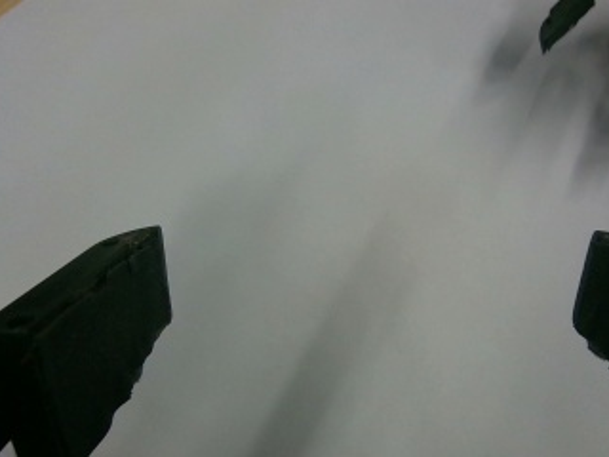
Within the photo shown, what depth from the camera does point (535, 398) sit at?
20.2 centimetres

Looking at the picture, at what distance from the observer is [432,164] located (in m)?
0.261

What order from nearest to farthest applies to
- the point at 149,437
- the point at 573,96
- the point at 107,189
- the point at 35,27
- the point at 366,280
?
the point at 149,437, the point at 366,280, the point at 107,189, the point at 573,96, the point at 35,27

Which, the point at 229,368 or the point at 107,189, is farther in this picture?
the point at 107,189

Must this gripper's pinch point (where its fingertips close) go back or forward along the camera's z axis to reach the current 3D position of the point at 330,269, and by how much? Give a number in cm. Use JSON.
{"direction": "forward", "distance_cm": 11.9}

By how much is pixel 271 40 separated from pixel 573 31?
0.240 meters

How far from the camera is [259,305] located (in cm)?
22.3

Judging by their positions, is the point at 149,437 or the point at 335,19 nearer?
the point at 149,437

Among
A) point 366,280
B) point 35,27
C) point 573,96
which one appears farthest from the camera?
point 35,27

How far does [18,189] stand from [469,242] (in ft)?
0.875

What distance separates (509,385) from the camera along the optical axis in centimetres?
20.5

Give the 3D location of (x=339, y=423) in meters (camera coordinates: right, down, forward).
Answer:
(0.017, 0.094, 0.198)

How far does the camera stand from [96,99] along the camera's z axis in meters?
0.281

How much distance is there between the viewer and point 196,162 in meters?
0.261

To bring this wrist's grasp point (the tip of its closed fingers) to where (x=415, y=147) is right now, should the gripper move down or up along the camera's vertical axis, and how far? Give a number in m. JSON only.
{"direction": "up", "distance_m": 0.061}

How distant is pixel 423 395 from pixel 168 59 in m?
0.271

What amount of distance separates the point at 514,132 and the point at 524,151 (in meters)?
0.016

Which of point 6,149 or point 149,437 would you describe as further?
point 6,149

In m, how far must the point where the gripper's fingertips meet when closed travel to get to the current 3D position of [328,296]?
0.116

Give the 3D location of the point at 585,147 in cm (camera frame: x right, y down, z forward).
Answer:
(19.1, -5.5, 26.7)

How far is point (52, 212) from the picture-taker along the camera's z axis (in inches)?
9.69

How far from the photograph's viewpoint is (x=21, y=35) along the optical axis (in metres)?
0.304

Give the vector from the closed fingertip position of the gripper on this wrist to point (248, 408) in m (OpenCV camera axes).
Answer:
(-0.044, 0.079, 0.089)

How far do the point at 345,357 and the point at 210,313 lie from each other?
0.244ft

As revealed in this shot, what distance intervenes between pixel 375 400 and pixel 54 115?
26.2cm

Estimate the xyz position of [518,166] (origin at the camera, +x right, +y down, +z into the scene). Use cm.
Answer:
(14.0, -4.1, 26.1)

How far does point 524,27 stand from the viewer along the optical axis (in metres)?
0.315
